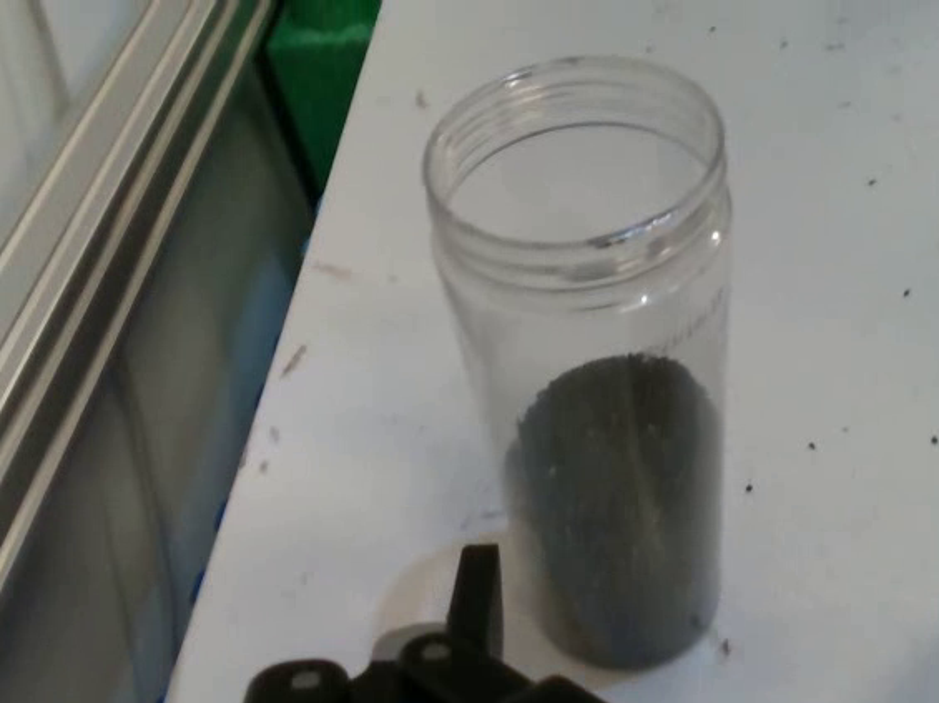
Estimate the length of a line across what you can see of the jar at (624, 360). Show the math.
Real size ≈ 5.8 cm
Opposite edges: (470, 376), (724, 350)
Size in the image = √((724 - 470)² + (376 - 350)²) = 255 px
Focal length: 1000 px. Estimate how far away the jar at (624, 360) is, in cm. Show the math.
Depth = focal length × real size / size in the image = 1000 × 5.8 / 255 = 22.7 cm
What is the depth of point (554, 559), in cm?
27.4
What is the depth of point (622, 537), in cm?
25.9
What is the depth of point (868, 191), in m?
0.441
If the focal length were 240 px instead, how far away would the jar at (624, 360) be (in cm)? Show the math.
Depth = focal length × real size / size in the image = 240 × 5.8 / 255 = 5.5 cm
